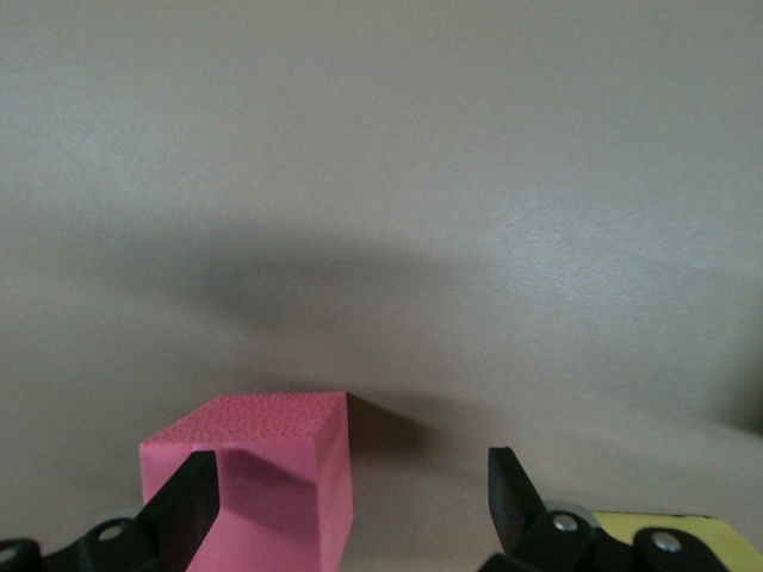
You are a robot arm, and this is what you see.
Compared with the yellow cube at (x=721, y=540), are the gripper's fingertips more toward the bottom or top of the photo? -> The gripper's fingertips are closer to the top edge than the yellow cube at (x=721, y=540).
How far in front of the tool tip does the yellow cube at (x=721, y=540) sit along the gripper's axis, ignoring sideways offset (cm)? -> About 1.1 centimeters.
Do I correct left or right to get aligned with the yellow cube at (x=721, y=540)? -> That's right.
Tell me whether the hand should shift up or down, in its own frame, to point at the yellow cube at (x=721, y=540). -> You'd move down.
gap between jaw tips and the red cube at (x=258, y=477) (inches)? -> About 1.3 inches.
